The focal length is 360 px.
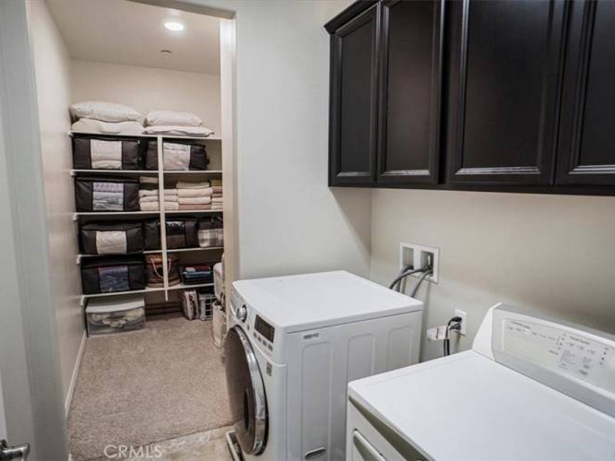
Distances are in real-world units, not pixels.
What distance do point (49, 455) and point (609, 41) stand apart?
8.19ft

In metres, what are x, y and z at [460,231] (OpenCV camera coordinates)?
(0.66, 0.01, 1.53)

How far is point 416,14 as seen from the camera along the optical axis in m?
1.30

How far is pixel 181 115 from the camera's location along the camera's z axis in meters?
3.51

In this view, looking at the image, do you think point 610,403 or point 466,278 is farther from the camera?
point 466,278

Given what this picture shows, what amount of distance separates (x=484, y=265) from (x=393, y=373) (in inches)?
24.9

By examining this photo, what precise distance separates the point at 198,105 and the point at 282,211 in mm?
2594

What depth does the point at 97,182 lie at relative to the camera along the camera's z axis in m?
3.26

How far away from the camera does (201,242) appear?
12.2ft

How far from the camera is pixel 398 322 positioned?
1.42 metres

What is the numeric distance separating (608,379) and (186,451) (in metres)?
1.93

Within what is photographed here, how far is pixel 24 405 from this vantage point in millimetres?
1491

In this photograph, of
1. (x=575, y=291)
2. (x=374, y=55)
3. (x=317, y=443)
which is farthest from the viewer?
(x=374, y=55)

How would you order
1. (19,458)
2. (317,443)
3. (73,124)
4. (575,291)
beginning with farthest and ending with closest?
(73,124) > (317,443) > (575,291) > (19,458)

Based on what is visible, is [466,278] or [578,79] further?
[466,278]

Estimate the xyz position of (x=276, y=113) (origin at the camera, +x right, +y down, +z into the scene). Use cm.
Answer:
(-16, -61, 186)

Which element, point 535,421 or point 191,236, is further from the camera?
point 191,236

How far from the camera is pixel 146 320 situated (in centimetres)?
377

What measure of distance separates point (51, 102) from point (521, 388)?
2.87 meters

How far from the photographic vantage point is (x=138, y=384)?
2.57 m

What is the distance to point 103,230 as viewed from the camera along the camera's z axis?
131 inches

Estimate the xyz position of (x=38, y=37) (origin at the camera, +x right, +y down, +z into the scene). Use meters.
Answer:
(-1.50, -1.07, 2.01)

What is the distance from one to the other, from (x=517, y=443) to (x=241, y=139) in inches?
62.8
